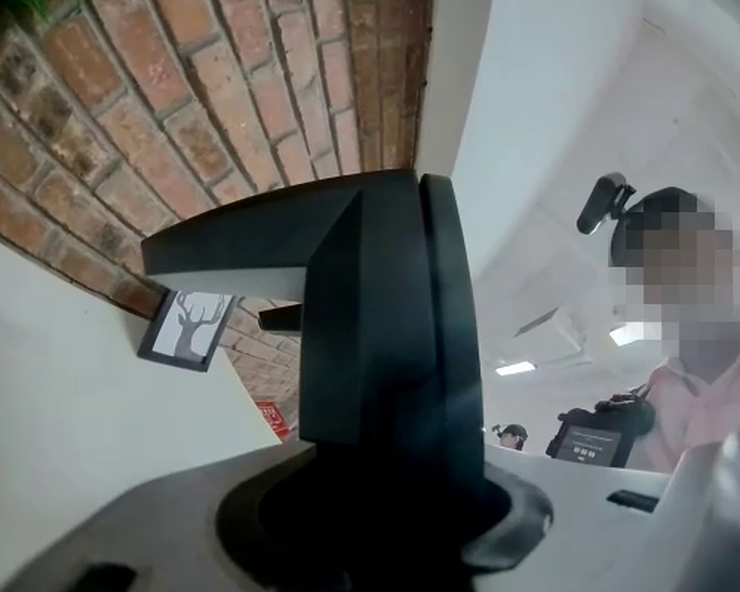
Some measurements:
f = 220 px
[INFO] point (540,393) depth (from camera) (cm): 318.5
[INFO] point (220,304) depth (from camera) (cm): 39.3
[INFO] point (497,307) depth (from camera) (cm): 312.8
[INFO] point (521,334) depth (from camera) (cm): 265.2
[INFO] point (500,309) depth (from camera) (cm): 309.6
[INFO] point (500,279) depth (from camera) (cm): 277.2
